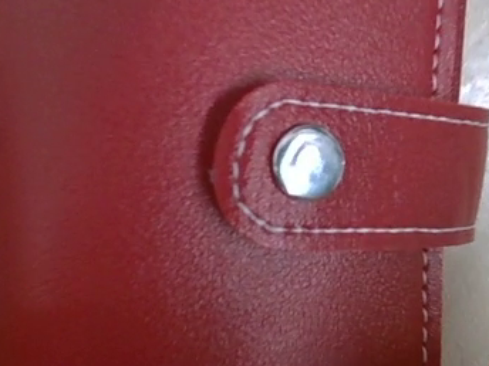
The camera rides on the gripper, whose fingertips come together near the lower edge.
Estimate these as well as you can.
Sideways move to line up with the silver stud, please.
1.3 cm right
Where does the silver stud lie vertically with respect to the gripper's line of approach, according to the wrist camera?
4.1 cm up
